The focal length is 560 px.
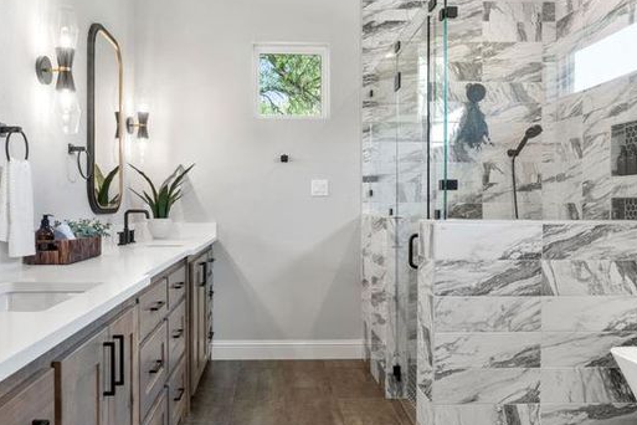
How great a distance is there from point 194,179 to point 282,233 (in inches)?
28.9

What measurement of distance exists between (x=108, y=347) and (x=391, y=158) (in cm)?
227

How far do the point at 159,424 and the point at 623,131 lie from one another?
2408 millimetres

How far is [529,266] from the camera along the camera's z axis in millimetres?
2391

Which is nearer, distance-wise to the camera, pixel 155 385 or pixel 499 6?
pixel 155 385

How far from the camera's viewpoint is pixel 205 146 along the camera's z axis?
3909 millimetres

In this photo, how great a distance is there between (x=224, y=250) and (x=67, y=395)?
9.36 ft

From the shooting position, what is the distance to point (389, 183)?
337cm

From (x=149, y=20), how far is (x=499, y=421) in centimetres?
330

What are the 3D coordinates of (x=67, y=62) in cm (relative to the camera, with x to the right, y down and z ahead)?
(-112, -67, 239)

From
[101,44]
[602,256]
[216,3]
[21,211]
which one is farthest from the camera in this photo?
[216,3]

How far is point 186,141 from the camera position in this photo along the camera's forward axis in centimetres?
389

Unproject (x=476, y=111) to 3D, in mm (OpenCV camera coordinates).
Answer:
(696, -455, 2546)

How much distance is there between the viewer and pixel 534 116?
2665mm

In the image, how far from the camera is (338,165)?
13.2 ft

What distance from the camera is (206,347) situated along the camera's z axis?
3487mm

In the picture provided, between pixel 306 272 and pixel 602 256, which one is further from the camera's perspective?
pixel 306 272

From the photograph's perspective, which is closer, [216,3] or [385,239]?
[385,239]

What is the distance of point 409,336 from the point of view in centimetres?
291

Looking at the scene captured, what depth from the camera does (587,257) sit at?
2416 millimetres

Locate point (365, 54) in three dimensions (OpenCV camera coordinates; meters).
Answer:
(0.33, -1.14, 4.00)

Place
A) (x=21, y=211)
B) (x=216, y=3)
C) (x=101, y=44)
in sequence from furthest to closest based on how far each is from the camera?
(x=216, y=3), (x=101, y=44), (x=21, y=211)

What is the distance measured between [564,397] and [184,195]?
2614mm
